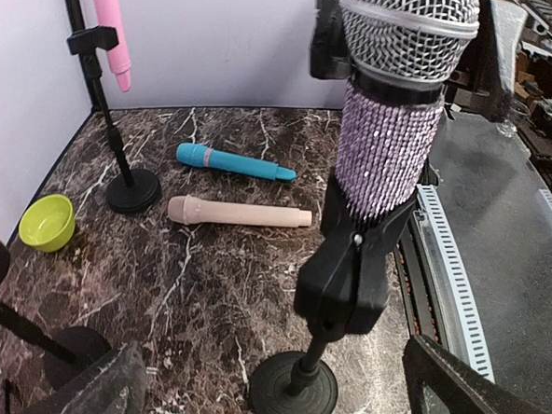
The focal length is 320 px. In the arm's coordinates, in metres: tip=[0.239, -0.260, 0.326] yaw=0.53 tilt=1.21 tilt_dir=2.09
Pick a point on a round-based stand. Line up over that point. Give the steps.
Round-based stand: at (270, 379)
Where the gripper would land: below the image
Gap right in the image ~ 0.000 m
Gap up in the image ~ 0.057 m
Image right, in the arm's axes = (cos(yaw), sin(yaw)) = (cos(0.53), sin(0.53)) = (0.863, 0.506)
Image up, in the arm's axes = (-sin(yaw), cos(yaw)) = (-0.506, 0.863)
Move = gap right * image right + gap up * image up = 0.000 * (0.863, 0.506) + 0.057 * (-0.506, 0.863) = (-0.029, 0.049) m
Goal = tip + move = (0.239, -0.260) + (-0.029, 0.049) = (0.210, -0.211) m
Distance to move = sqrt((-0.029)**2 + 0.049**2) = 0.057 m
Already lined up (within 0.02 m)? 0.057 >= 0.02, so no
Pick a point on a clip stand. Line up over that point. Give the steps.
Clip stand: at (341, 295)
Where the gripper would land: below the image
Gap right in the image ~ 0.024 m
Gap up in the image ~ 0.024 m
Image right, in the arm's axes = (cos(yaw), sin(yaw)) = (cos(0.53), sin(0.53)) = (0.863, 0.506)
Image up, in the arm's axes = (-sin(yaw), cos(yaw)) = (-0.506, 0.863)
Move = gap right * image right + gap up * image up = 0.024 * (0.863, 0.506) + 0.024 * (-0.506, 0.863) = (0.009, 0.033) m
Goal = tip + move = (0.239, -0.260) + (0.009, 0.033) = (0.248, -0.227) m
Distance to move = sqrt(0.009**2 + 0.033**2) = 0.034 m
Already lined up (within 0.02 m)? 0.034 >= 0.02, so no
